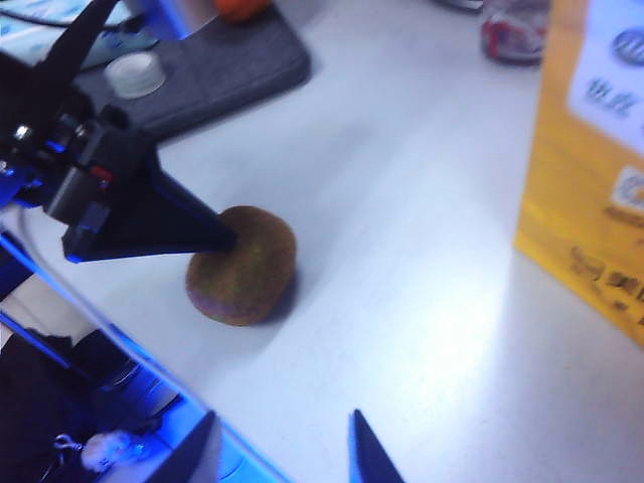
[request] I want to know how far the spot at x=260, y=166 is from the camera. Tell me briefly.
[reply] From the lens, the spot at x=260, y=166 is about 36cm away.
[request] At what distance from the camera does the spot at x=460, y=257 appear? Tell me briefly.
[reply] Measured from the camera, the spot at x=460, y=257 is 28cm away.
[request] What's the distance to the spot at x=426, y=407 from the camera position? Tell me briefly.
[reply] Looking through the camera, the spot at x=426, y=407 is about 23cm away.
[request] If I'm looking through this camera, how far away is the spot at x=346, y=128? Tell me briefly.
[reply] The distance between the lens and the spot at x=346, y=128 is 37cm.
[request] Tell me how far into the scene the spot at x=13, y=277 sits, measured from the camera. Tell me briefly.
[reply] From where the picture was taken, the spot at x=13, y=277 is about 84cm away.
